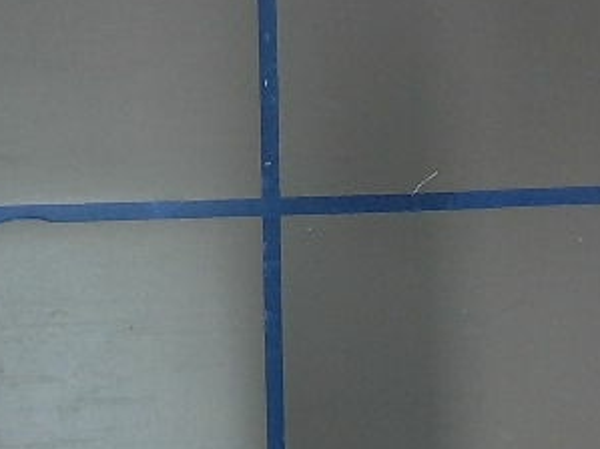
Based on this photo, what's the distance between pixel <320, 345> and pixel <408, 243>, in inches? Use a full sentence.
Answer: A straight line from pixel <320, 345> to pixel <408, 243> would be 2.9 in long.
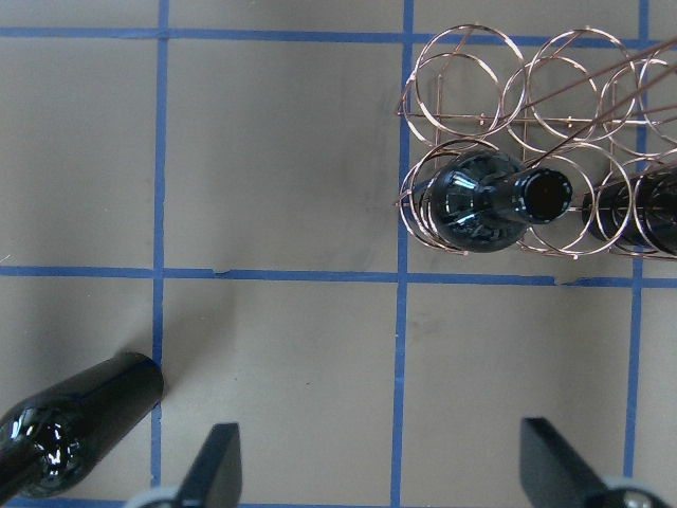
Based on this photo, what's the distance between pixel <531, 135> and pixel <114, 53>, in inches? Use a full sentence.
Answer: A straight line from pixel <531, 135> to pixel <114, 53> would be 16.5 in long.
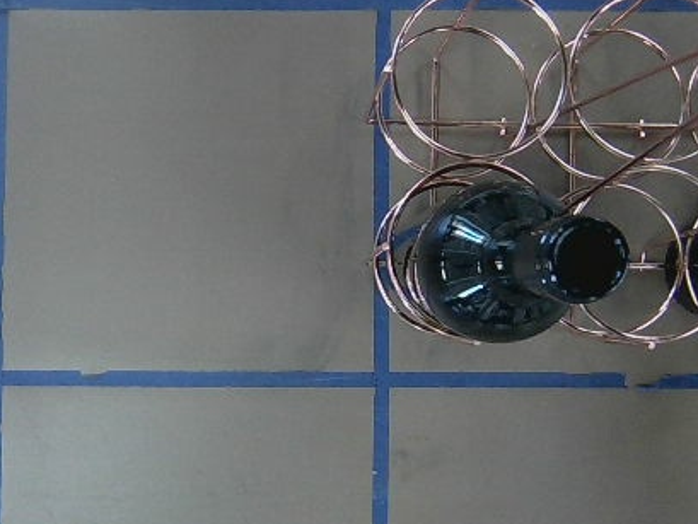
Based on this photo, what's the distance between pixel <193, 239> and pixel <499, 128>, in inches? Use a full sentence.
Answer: A straight line from pixel <193, 239> to pixel <499, 128> would be 8.0 in long.
